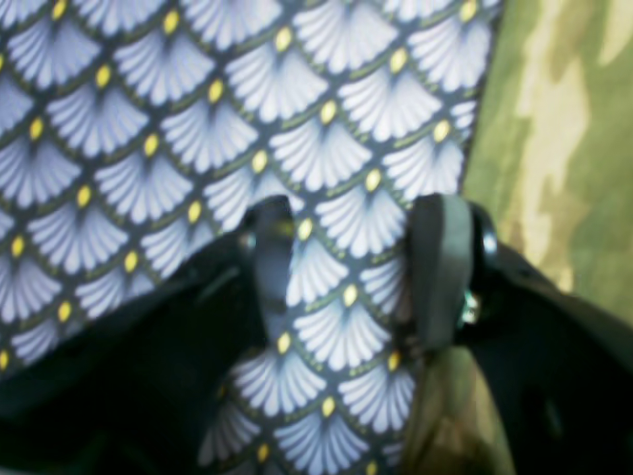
How far into the scene is the spot at (x=103, y=174), counting from the camera? A rough figure will do. Write numbers in words.
five inches

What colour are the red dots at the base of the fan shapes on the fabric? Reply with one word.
Yellow

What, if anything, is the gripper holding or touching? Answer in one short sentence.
The gripper's dark fingers are at the patterned fabric, but it isn't clear whether they are gripping it.

How much distance separates the camera from the spot at (x=19, y=179)? A rough figure will do. Write numbers in words.
five inches

quick q: the spot at (x=283, y=116) farther from cam than the spot at (x=584, y=324)?
yes

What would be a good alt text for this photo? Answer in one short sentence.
Two dark gripper fingers over a fan-patterned fabric beside a camouflage-patterned one.

How far from the camera would you say the spot @ (x=626, y=165) is? A rough figure will do. Write numbers in words.
four inches

